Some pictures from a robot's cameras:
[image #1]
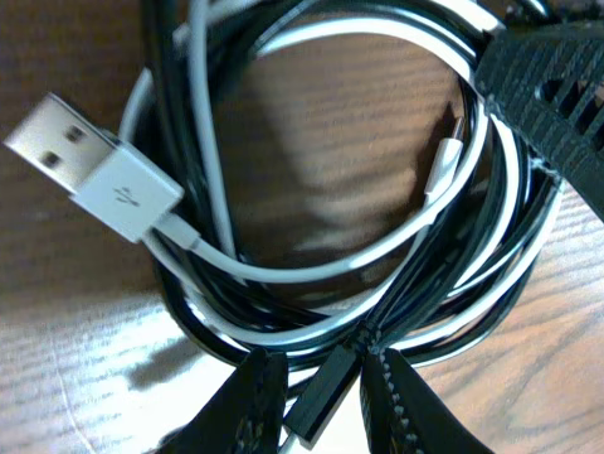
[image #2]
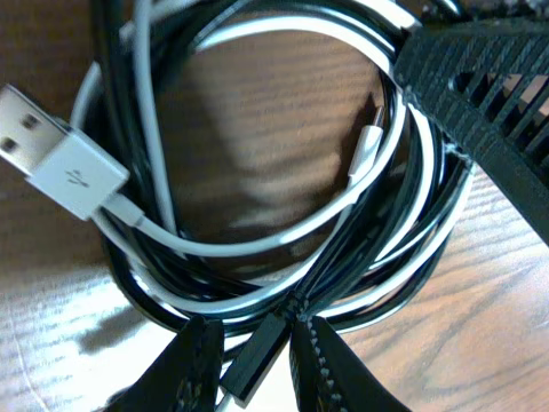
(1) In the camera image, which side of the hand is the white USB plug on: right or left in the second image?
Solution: left
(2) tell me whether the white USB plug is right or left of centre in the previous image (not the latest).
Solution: left
